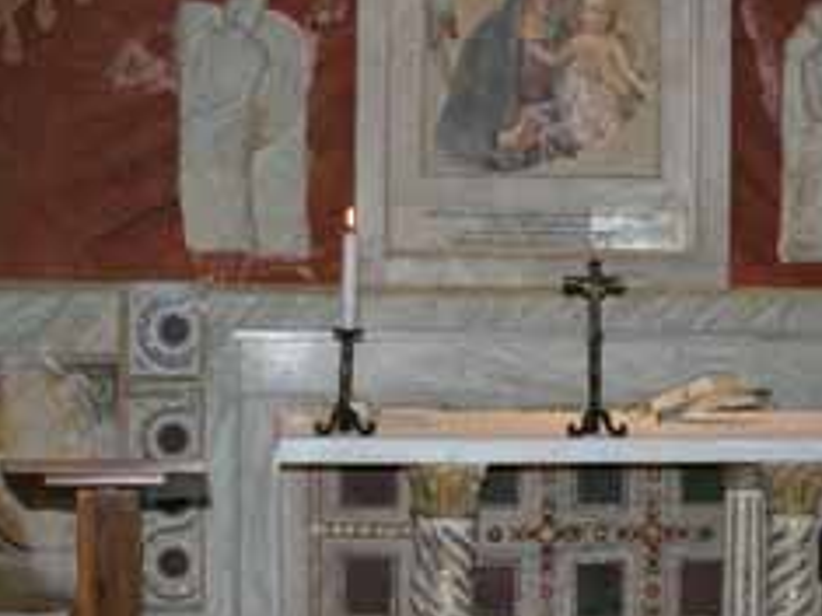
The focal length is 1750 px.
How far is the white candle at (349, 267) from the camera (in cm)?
537.3
